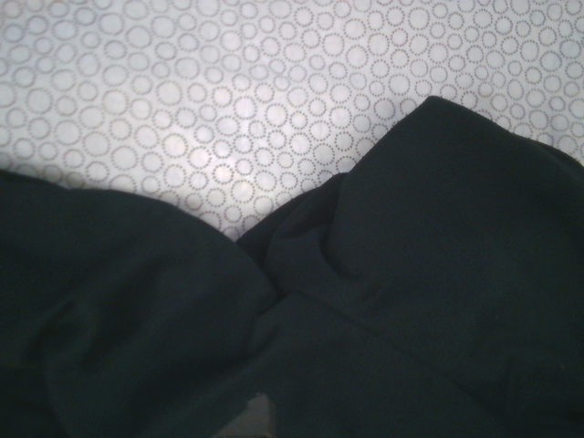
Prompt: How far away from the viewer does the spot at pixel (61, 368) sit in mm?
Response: Along the camera's viewing axis, the spot at pixel (61, 368) is 310 mm out.

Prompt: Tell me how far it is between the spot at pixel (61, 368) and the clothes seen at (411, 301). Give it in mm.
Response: In the real scene, the spot at pixel (61, 368) and the clothes seen at (411, 301) are separated by 202 mm, point to point.

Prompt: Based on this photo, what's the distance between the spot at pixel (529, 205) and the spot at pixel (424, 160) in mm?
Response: The estimated distance from the spot at pixel (424, 160) to the spot at pixel (529, 205) is 73 mm.

